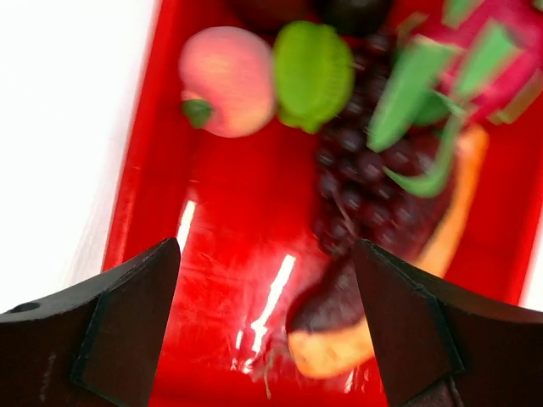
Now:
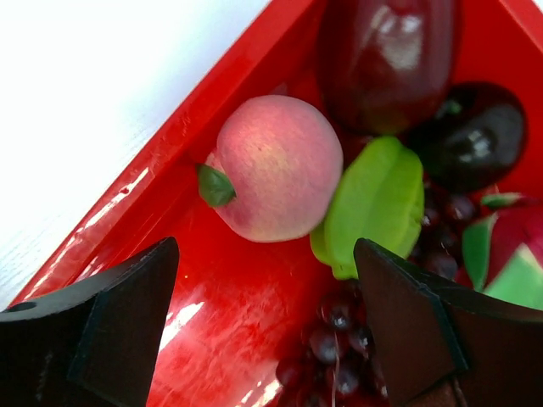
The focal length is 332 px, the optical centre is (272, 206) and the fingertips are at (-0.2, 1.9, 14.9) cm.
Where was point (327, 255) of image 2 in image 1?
[292, 117]
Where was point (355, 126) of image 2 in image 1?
[270, 27]
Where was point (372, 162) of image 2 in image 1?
[290, 42]
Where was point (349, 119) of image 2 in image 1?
[264, 24]
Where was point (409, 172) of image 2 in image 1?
[317, 36]
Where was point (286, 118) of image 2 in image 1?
[223, 43]
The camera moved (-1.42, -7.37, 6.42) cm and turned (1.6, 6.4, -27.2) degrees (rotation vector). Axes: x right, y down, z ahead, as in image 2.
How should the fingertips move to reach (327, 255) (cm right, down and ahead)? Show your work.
Same point in image 1: (292, 117)
Lens distortion: small
Corrected for the turn = (292, 117) rotated by (-1.6, -6.4, 27.2) degrees = (292, 137)
Shift in y = 137 - 255 = -118 px
Pixels from centre = 137 - 206 = -69 px
Depth = (focal length · move down - pixels from centre · move ahead) / shift = (332 · (-7.37) - (-69) · 6.42) / (-118) = (-2446.84 - (-442.98)) / (-118) = -2003.86 / (-118) = 17.0 cm
Right of the camera = (x - centre x) · depth / focal length = (327 - 272) · 17.0 / 332 = 2.8 cm
Down from the camera = (y - centre y) · depth / focal length = (255 - 206) · 17.0 / 332 = 2.5 cm
From the fingertips = (right, down, depth) - fingertips = (2.8, 2.5, 17.0) - (-0.2, 1.9, 14.9) = (3.0, 0.6, 2.1) cm
Would closing now pinch that exact spot? no
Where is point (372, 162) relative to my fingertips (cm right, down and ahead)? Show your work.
Same point in image 1: (290, 42)
Lens distortion: small
Corrected for the turn = (290, 42) rotated by (-1.6, -6.4, 27.2) degrees = (323, 72)
Shift in y = 72 - 162 = -90 px
Pixels from centre = 72 - 206 = -134 px
Depth = (focal length · move down - pixels from centre · move ahead) / shift = (332 · (-7.37) - (-134) · 6.42) / (-90) = (-2446.84 - (-860.28)) / (-90) = -1586.56 / (-90) = 17.6 cm
Right of the camera = (x - centre x) · depth / focal length = (372 - 272) · 17.6 / 332 = 5.3 cm
Down from the camera = (y - centre y) · depth / focal length = (162 - 206) · 17.6 / 332 = -2.3 cm
From the fingertips = (right, down, depth) - fingertips = (5.3, -2.3, 17.6) - (-0.2, 1.9, 14.9) = (5.5, -4.2, 2.7) cm
Would closing now pinch that exact spot? no
